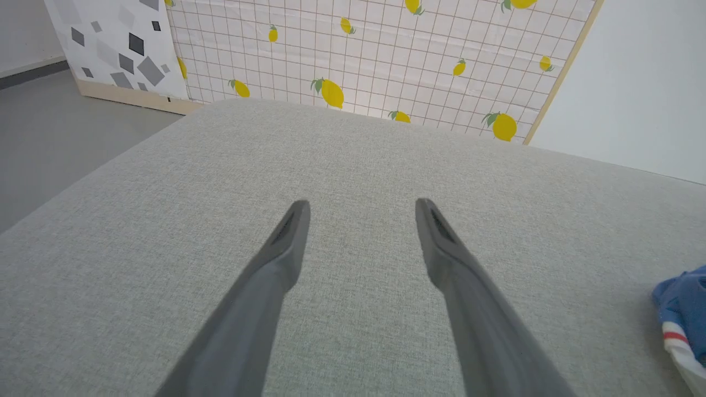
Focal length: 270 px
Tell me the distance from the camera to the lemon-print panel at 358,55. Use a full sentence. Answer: The camera is separated from the lemon-print panel at 358,55 by 0.835 m.
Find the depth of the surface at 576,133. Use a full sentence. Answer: In camera coordinates, the surface at 576,133 has a depth of 1.005 m.
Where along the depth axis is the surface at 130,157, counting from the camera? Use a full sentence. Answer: The surface at 130,157 has a depth from the camera of 0.294 m.
